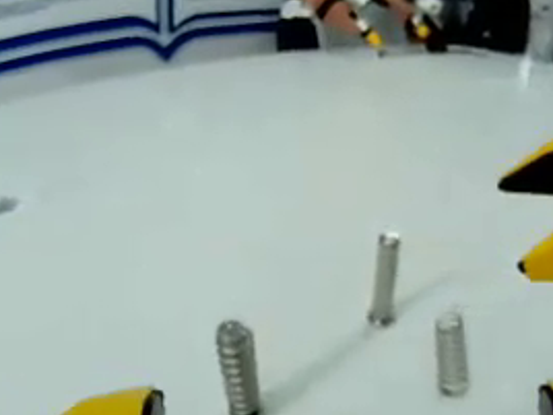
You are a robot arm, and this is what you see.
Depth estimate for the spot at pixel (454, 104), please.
roughly 70.2 centimeters
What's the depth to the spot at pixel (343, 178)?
roughly 43.1 centimeters
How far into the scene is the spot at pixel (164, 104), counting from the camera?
roughly 72.3 centimeters
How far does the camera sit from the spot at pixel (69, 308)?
roughly 26.3 centimeters
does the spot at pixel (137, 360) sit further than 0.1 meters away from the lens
yep
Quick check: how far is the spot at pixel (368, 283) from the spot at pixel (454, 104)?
roughly 54.2 centimeters
